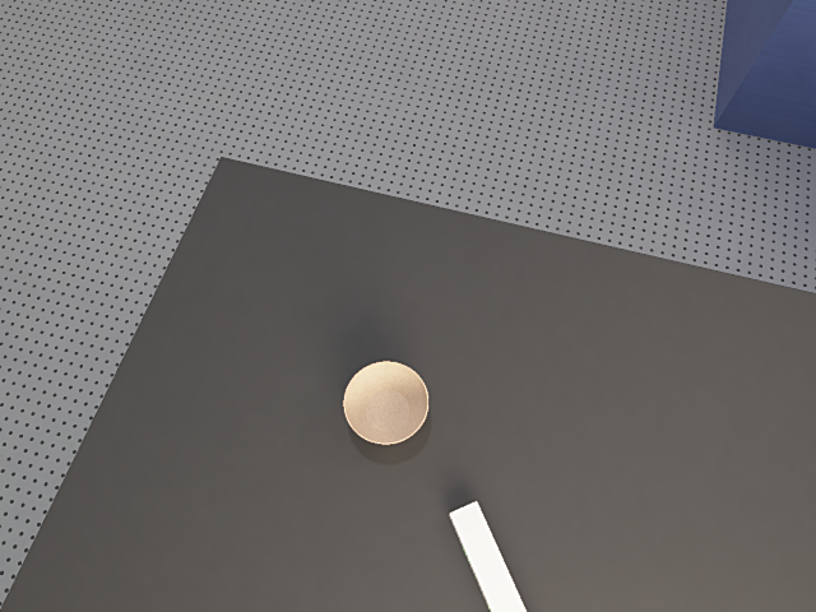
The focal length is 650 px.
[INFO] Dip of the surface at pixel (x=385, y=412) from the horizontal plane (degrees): 0
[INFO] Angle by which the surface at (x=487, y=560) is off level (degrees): 0
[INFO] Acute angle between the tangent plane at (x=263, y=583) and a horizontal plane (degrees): 0
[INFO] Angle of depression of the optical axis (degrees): 66
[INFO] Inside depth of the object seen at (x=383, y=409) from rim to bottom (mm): 35
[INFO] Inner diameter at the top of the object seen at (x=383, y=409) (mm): 85
